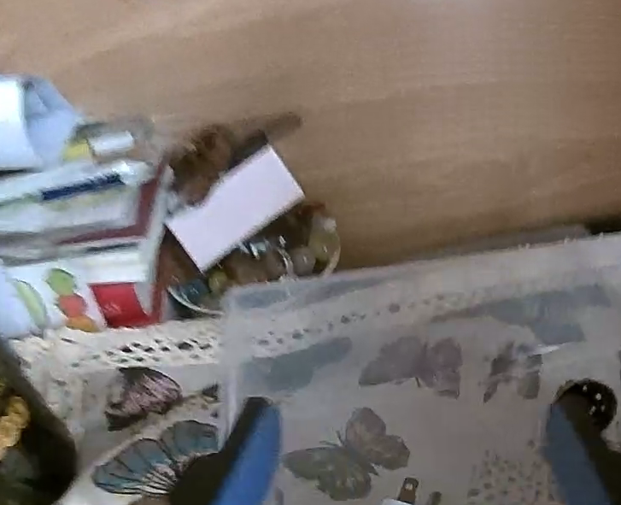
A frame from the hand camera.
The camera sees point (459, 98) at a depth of 0.333 meters.
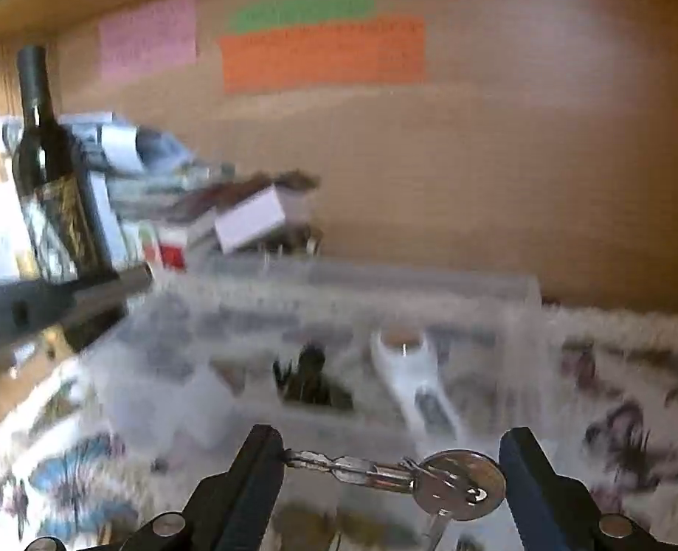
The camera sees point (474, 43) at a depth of 0.351 meters.
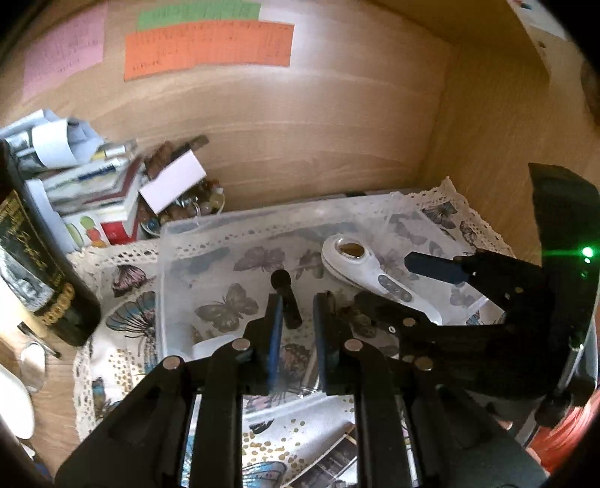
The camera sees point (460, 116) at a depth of 0.299 meters.
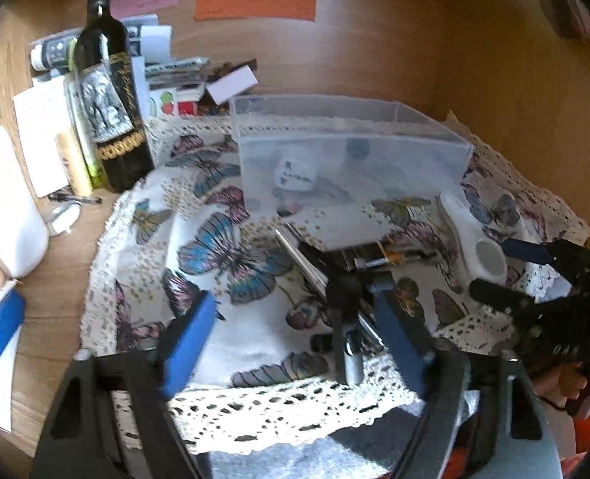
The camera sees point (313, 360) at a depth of 0.126 meters.
